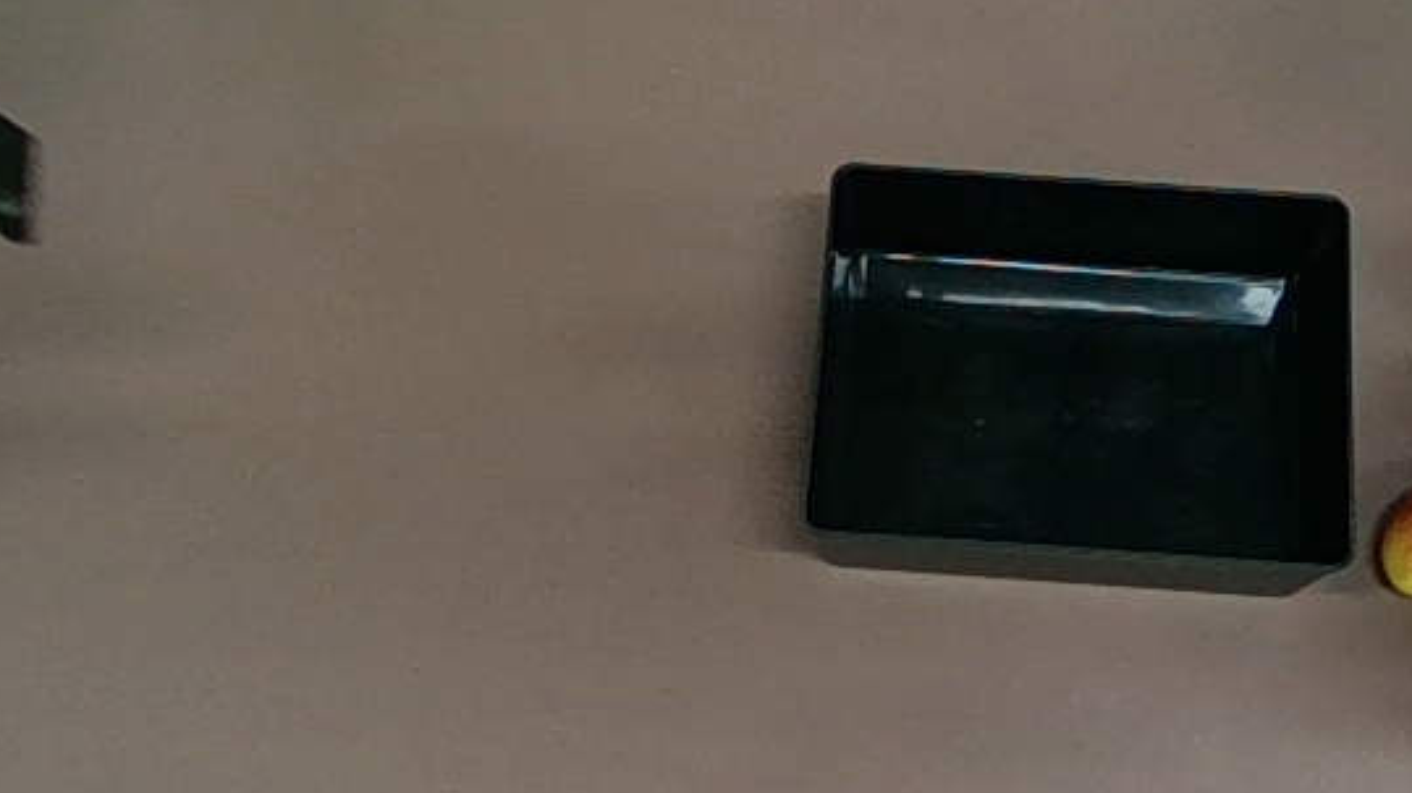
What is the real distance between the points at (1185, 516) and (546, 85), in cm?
53.7
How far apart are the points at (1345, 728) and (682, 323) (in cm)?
49.9
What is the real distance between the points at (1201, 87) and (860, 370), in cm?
32.3
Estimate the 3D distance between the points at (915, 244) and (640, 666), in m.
0.337
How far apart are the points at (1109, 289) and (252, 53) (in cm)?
62.5
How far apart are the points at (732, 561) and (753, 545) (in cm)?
1.7
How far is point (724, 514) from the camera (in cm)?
110.2
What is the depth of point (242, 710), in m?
1.057
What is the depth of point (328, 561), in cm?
108.9
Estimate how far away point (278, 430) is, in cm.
111.8
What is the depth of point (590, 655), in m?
1.070
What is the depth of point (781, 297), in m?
1.150
